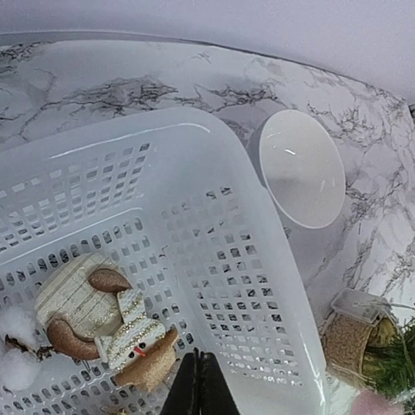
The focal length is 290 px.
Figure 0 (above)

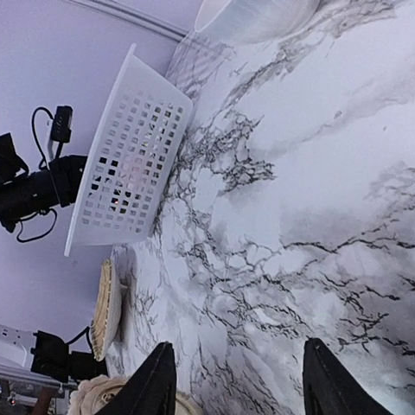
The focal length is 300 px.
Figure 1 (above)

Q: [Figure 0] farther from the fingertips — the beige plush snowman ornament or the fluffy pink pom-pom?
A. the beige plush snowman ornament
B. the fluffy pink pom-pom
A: B
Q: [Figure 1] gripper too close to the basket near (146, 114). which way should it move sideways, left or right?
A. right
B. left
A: A
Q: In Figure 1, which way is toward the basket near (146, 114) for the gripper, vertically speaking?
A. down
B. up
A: B
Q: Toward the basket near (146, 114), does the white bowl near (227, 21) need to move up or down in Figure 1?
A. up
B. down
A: B
